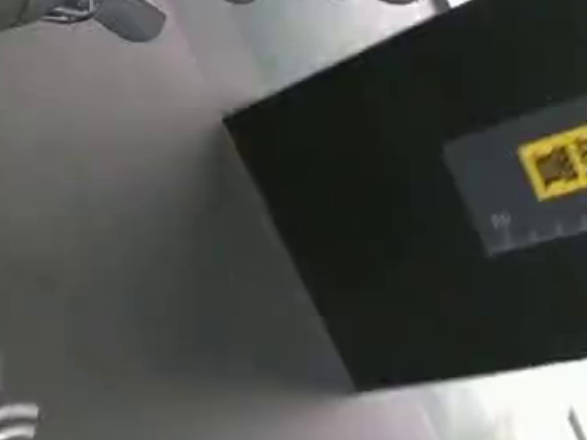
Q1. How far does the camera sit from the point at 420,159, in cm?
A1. 28.7 cm

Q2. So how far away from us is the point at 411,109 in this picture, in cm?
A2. 28.1 cm

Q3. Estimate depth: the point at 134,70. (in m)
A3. 0.294 m

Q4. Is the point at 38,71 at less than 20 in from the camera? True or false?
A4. true

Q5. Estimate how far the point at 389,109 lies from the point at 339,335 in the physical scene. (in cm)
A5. 11.3 cm

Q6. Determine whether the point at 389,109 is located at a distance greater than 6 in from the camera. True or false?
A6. true

